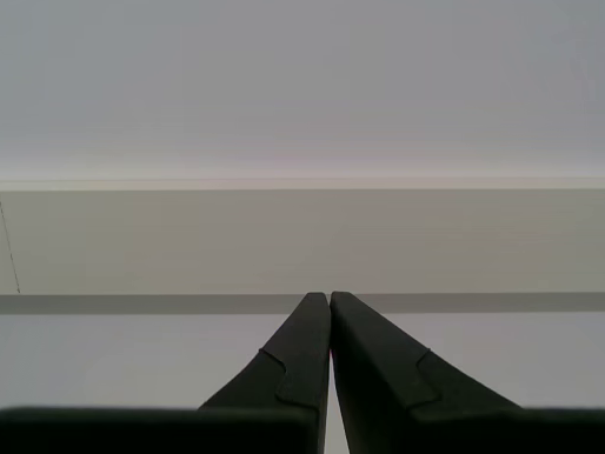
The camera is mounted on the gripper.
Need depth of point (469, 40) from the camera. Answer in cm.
around 42.5 cm
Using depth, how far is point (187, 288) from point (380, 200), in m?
around 0.215 m
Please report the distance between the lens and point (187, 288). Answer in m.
around 0.470 m
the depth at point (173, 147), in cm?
around 44.0 cm
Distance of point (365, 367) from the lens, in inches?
around 2.9 in
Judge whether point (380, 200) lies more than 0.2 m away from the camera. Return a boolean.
true
